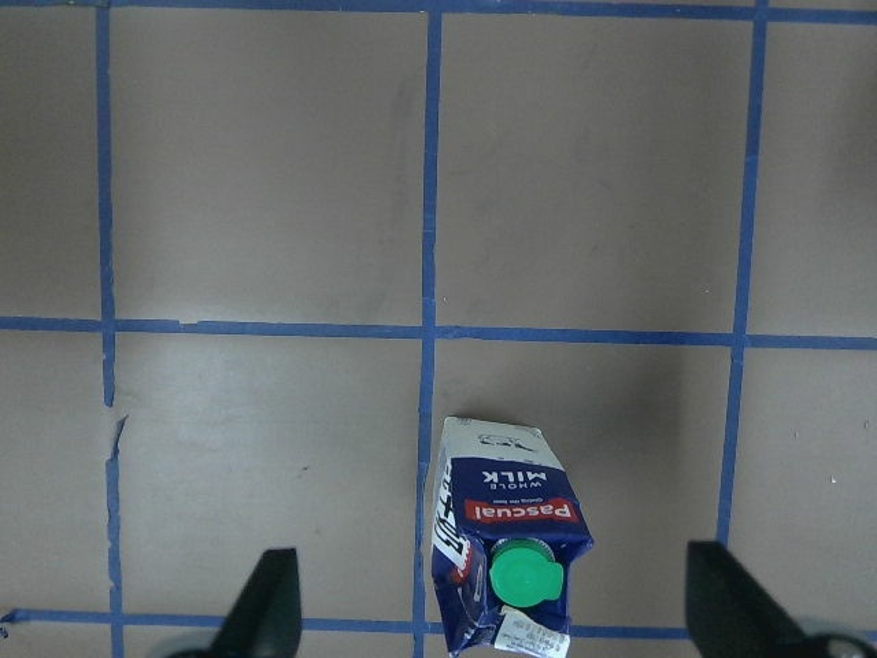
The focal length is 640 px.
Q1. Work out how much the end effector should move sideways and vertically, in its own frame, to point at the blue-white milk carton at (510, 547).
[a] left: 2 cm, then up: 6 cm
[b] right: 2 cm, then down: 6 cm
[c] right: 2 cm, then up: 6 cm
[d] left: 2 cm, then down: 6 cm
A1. [b] right: 2 cm, then down: 6 cm

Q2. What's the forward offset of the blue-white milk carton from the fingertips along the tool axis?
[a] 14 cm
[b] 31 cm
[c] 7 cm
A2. [a] 14 cm

